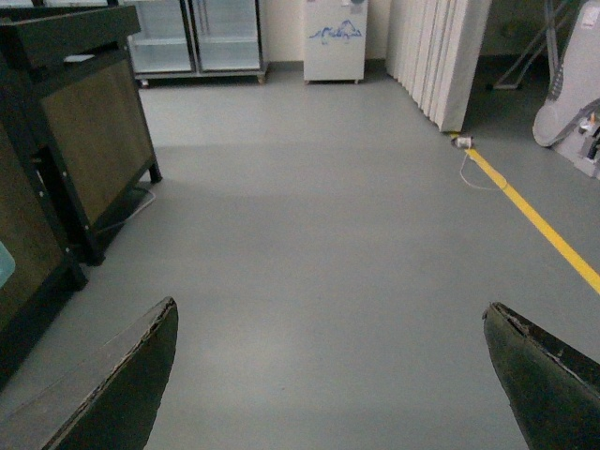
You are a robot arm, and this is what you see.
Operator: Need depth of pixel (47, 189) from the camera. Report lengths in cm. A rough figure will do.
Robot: 107 cm
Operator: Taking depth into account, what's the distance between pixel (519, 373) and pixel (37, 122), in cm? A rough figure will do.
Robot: 124 cm
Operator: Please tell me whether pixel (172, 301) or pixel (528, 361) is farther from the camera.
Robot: Pixel (172, 301)
